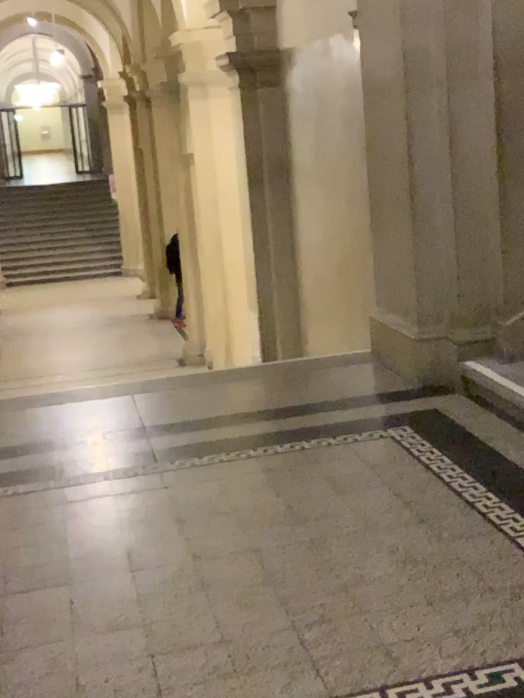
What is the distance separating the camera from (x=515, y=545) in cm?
360

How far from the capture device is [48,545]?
3.97 meters

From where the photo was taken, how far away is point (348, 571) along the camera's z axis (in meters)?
3.53

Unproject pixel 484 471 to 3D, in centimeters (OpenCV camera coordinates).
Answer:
(86, 48, 432)

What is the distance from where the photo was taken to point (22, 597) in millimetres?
3565

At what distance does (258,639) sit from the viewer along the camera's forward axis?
314cm

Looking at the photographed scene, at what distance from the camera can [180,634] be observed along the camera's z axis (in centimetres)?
322

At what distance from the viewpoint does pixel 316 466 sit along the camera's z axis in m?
4.54

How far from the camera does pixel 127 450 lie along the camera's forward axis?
495 cm

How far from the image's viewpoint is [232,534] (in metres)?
3.91
